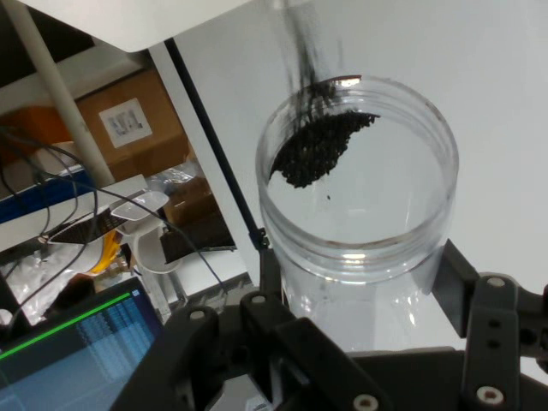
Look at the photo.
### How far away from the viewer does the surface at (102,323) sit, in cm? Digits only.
101

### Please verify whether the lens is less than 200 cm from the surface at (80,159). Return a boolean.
true

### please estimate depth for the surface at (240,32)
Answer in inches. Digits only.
41

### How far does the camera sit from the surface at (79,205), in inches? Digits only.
33

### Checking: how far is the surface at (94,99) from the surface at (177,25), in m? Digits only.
0.66

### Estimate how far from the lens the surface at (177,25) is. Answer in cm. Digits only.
72

